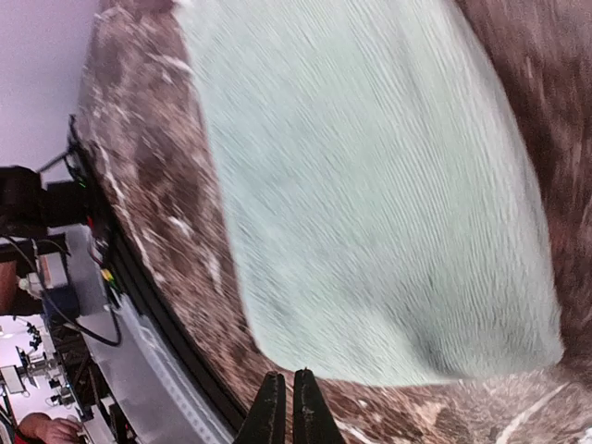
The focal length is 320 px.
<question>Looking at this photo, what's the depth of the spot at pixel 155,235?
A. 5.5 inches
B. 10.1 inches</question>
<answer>B. 10.1 inches</answer>
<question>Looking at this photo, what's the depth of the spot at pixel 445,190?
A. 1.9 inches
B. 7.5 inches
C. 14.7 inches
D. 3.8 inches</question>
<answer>D. 3.8 inches</answer>
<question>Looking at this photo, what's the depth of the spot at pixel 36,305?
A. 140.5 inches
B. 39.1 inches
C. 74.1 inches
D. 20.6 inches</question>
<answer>B. 39.1 inches</answer>
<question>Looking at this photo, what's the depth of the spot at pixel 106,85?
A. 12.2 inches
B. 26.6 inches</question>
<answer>A. 12.2 inches</answer>
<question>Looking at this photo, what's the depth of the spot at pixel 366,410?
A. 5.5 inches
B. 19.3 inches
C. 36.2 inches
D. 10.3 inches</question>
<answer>A. 5.5 inches</answer>
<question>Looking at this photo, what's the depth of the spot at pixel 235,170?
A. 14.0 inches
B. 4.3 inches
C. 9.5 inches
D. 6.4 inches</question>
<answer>D. 6.4 inches</answer>
